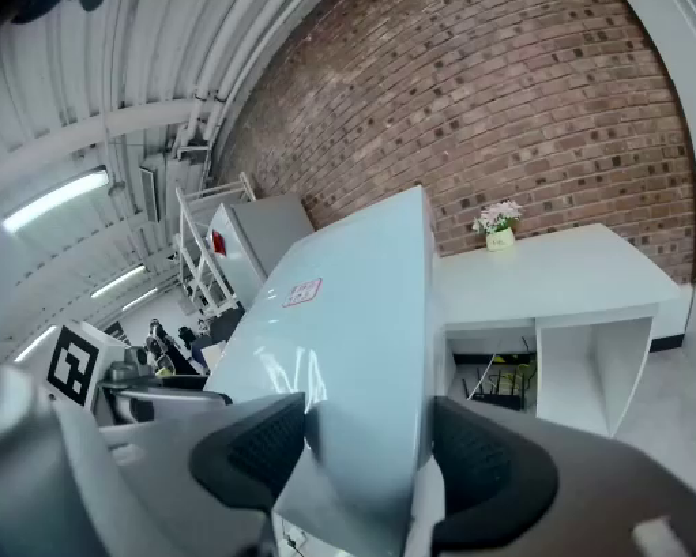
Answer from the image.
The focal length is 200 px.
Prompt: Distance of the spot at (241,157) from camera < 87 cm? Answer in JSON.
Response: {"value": false}

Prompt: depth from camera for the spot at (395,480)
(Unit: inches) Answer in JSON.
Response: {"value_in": 2.1}

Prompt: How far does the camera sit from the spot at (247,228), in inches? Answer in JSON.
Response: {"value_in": 43.8}

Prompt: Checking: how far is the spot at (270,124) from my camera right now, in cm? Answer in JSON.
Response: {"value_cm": 137.3}

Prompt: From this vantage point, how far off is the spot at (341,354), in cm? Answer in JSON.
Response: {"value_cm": 10.9}

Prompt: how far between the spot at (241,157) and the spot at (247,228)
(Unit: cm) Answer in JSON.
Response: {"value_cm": 117.6}

